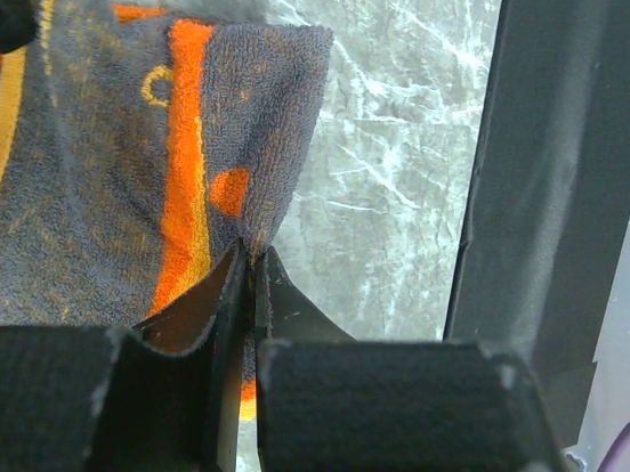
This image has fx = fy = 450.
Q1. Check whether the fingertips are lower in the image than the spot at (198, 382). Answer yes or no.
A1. No.

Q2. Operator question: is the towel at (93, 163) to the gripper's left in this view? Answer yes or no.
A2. yes

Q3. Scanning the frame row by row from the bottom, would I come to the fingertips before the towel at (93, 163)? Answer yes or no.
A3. Yes.

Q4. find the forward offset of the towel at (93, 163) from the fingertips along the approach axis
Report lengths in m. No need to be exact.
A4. The fingertips would draw level with the towel at (93, 163) after a forward move of 0.02 metres.

